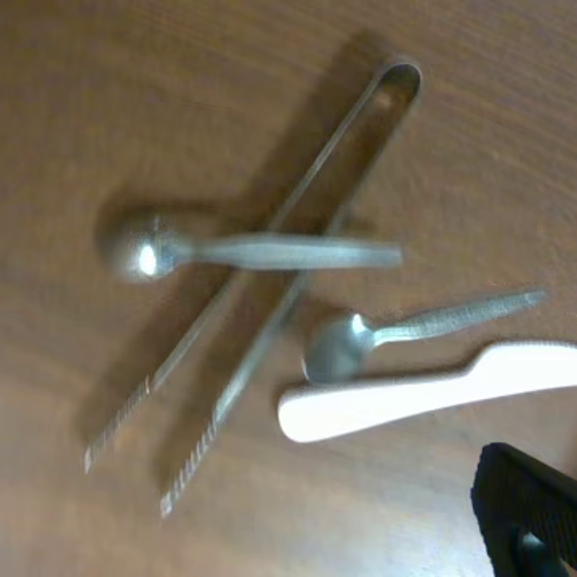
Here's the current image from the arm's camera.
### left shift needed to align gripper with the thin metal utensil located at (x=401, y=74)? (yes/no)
no

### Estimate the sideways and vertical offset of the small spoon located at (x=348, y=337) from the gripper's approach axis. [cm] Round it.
It's 6 centimetres right and 6 centimetres down.

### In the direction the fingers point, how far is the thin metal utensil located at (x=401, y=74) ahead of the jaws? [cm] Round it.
Roughly 19 centimetres ahead of the tips.

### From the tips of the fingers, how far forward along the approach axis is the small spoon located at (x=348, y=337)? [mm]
Estimated 143 millimetres.

